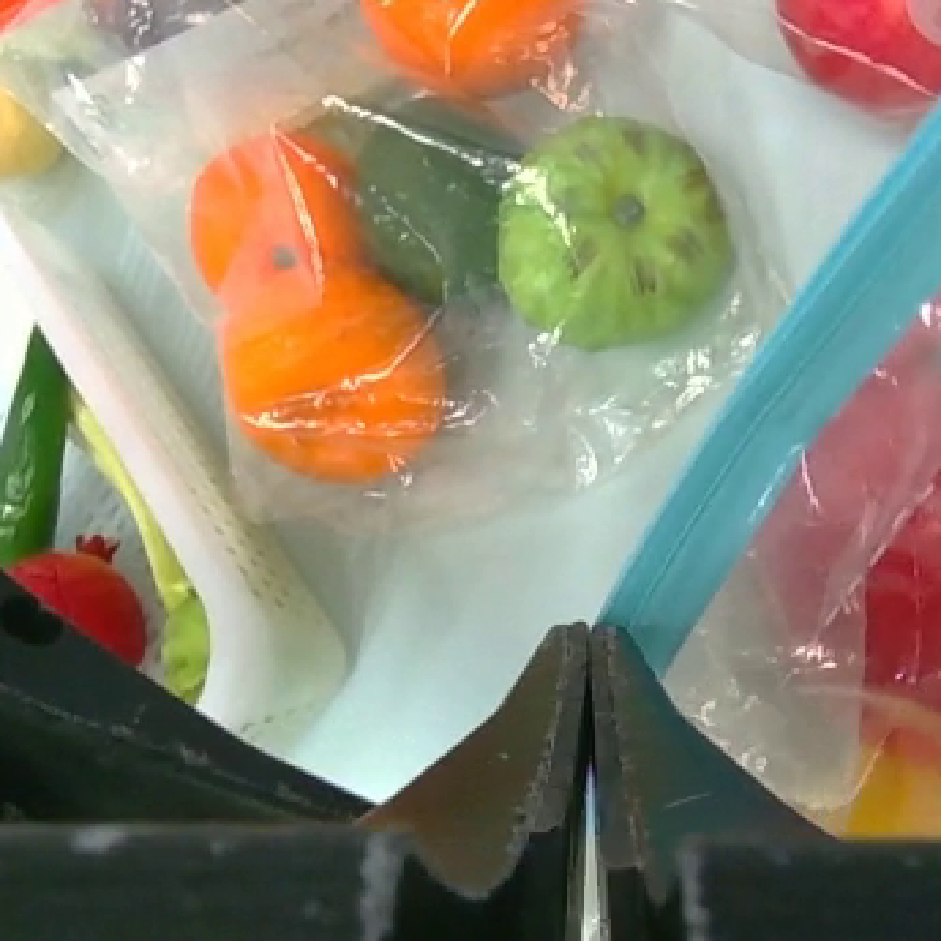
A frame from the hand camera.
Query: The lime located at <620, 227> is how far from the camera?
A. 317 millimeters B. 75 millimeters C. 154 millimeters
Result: A
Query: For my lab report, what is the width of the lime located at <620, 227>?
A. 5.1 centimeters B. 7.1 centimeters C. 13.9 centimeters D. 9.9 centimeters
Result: B
